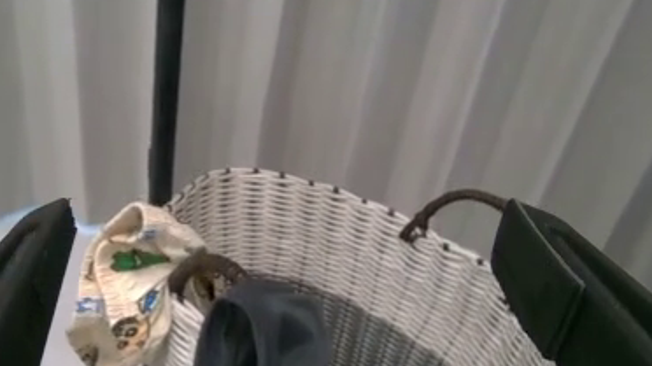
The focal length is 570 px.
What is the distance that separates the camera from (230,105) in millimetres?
1141

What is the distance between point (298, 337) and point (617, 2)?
103.9 cm

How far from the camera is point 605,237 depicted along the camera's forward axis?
139.4 cm

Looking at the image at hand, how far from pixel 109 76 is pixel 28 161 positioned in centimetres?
29.3

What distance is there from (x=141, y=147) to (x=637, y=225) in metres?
1.138

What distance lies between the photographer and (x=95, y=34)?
41.53 inches

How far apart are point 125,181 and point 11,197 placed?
264 mm

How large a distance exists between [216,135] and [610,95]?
31.09 inches

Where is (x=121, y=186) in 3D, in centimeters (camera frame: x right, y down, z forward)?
(-46.3, 0.6, 123.3)

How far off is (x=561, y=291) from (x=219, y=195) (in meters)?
0.560

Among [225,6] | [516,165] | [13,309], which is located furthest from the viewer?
[516,165]

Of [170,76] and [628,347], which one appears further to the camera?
[170,76]

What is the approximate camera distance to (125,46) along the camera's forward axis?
108.4 cm

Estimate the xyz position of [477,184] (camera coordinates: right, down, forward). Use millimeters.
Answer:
(320, 7, 1275)

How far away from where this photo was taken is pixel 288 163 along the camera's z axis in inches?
48.19

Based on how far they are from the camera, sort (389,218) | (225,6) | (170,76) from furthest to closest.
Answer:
1. (225,6)
2. (389,218)
3. (170,76)

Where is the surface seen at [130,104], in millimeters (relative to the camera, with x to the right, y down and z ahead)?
(-405, -165, 1141)

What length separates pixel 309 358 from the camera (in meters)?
0.340

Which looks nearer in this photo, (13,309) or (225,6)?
(13,309)

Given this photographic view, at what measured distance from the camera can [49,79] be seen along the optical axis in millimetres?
1099

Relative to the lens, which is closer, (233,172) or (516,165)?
(233,172)

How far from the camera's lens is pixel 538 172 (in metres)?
1.279

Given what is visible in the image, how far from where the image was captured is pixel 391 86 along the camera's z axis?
3.808ft
